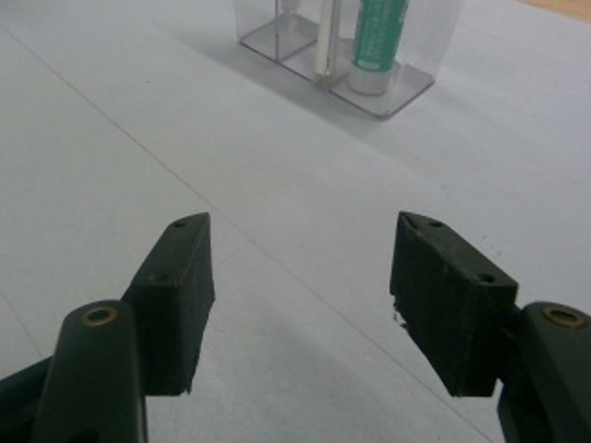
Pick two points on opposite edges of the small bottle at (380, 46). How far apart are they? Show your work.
True size ~ 2.2 cm
Edge pixels: (354, 42), (396, 49)
Size in pixels = sqrt((396 - 354)**2 + (49 - 42)**2) = 43 px
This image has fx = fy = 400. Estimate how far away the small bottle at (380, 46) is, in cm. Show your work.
Distance = focal length * true size / size in pixels = 400 * 2.2 / 43 = 20.5 cm
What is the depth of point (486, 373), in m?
0.073
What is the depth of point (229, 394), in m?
0.142
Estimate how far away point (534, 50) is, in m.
0.269
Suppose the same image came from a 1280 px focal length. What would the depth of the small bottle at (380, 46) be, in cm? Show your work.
Distance = focal length * true size / size in pixels = 1280 * 2.2 / 43 = 65.5 cm
